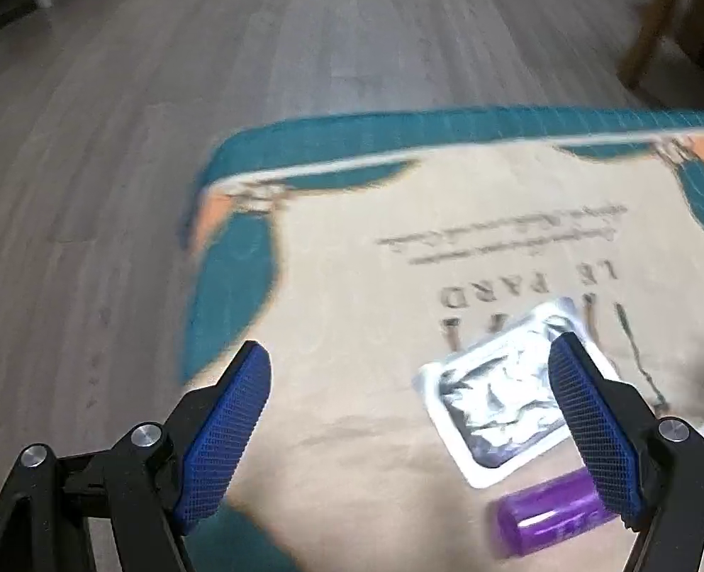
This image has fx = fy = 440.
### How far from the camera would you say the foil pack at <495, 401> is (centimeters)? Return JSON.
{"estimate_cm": 21.1}

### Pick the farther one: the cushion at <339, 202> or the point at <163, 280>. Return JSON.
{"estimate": "point at <163, 280>"}

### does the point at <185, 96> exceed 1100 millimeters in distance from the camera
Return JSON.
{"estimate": false}

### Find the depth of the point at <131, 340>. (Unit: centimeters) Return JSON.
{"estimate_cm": 51.1}

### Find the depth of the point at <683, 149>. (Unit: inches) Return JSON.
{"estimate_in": 10.6}

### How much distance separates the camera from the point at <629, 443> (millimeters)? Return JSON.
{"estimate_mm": 68}

